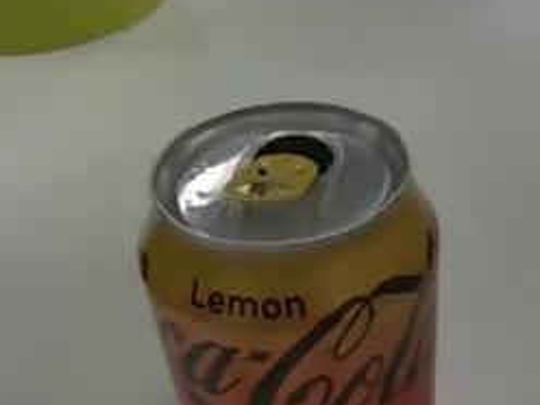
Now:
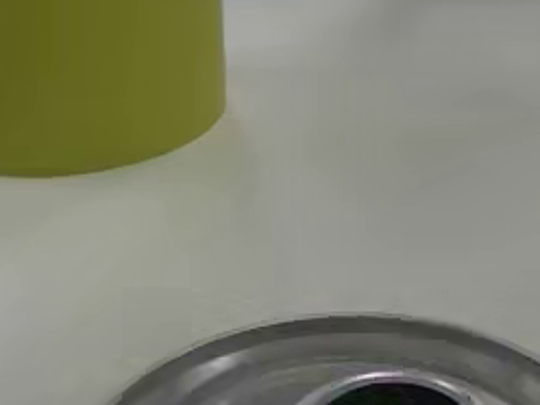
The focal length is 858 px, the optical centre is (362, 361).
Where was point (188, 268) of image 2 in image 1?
[161, 117]
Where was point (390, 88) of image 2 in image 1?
out of view
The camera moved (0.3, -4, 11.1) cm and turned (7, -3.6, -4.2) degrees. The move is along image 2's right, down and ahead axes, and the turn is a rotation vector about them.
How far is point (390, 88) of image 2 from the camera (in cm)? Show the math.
Same point in image 1: out of view, so can't triangulate
Depth by eye ≈ 51.0 cm
